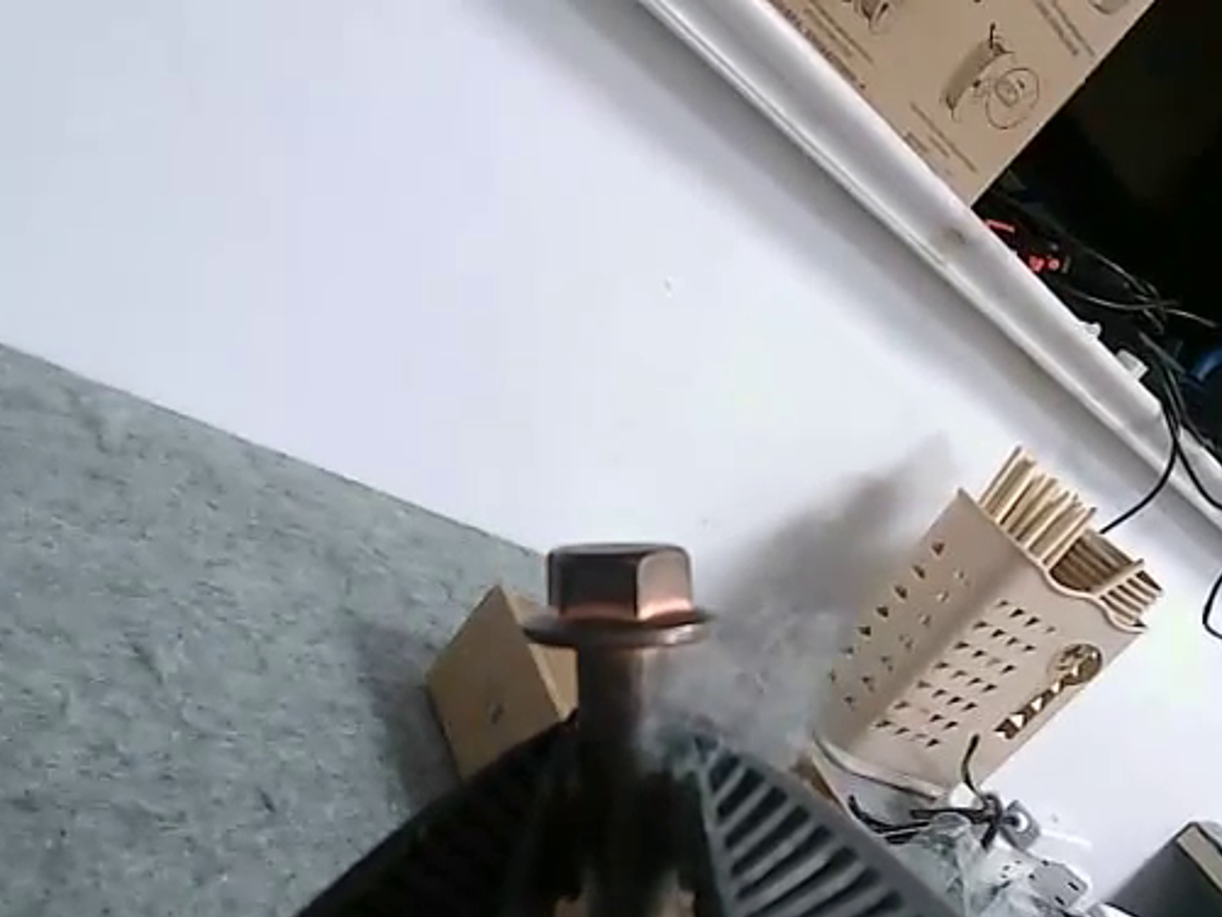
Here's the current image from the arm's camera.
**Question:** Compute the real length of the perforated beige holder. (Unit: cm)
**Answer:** Lengthwise, the perforated beige holder comes in at around 18.4 cm.

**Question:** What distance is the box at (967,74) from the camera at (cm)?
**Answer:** The camera depth at the box at (967,74) is 52.7 cm.

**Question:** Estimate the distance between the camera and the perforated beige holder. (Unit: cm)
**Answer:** From the viewpoint of this photo, the perforated beige holder is 55.7 cm away.

